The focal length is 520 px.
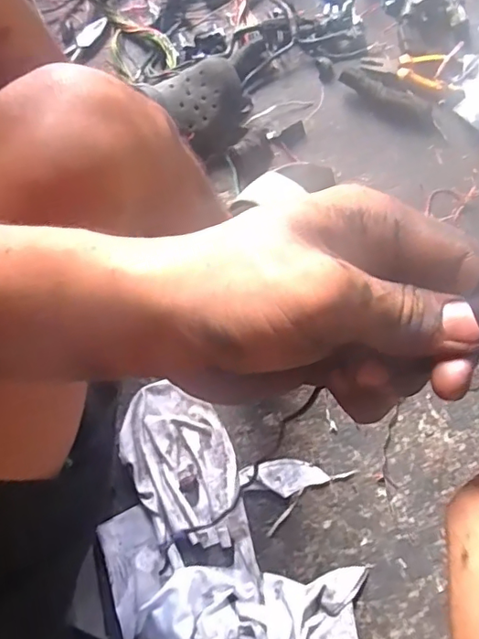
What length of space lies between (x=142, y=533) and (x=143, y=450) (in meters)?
0.100

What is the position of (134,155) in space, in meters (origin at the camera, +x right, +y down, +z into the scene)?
(-0.057, -0.093, 0.290)

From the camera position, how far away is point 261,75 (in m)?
0.801

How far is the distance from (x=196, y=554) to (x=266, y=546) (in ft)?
0.286

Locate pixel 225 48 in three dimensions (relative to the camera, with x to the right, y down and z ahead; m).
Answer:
(-0.022, -0.449, 0.816)

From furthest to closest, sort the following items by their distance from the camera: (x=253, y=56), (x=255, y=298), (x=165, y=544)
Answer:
1. (x=253, y=56)
2. (x=165, y=544)
3. (x=255, y=298)

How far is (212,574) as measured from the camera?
2.289 feet

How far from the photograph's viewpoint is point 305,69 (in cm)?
79.8

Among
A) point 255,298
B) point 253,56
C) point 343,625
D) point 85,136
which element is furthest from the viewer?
point 253,56

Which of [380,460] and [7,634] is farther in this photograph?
[380,460]

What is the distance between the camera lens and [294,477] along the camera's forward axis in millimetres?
696

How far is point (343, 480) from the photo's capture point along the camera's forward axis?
68.8 cm

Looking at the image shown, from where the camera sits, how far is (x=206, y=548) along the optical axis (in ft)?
2.319

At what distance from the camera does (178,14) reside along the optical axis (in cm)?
84.8

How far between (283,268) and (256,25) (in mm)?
809

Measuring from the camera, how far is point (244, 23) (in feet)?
2.692

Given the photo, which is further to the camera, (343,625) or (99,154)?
(343,625)

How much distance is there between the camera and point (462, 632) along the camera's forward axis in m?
0.168

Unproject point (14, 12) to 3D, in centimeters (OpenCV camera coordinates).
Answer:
(-20.9, -29.1, 48.7)

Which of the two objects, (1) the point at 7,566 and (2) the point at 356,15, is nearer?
(1) the point at 7,566

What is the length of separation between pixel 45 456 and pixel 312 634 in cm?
43.3

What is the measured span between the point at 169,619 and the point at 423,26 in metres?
0.890

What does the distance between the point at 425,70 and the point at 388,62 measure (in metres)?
0.061
